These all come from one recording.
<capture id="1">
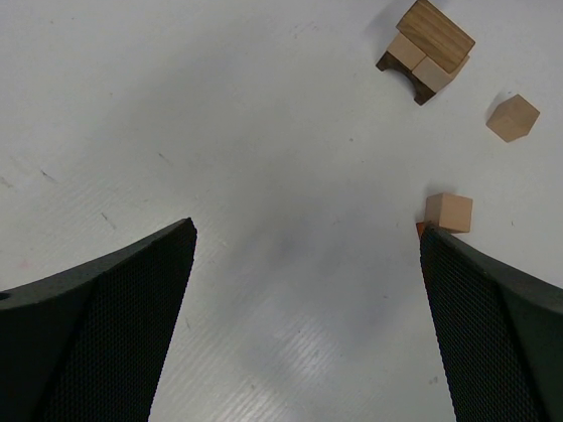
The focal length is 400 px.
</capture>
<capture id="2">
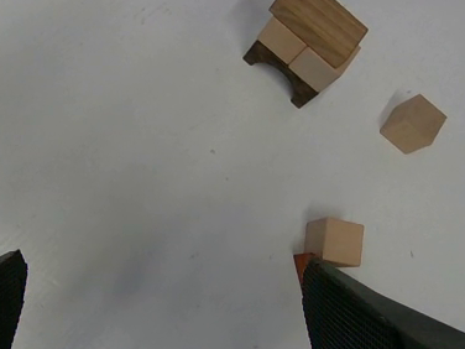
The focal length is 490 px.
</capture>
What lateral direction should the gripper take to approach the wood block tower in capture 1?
right
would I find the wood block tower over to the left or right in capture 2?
right
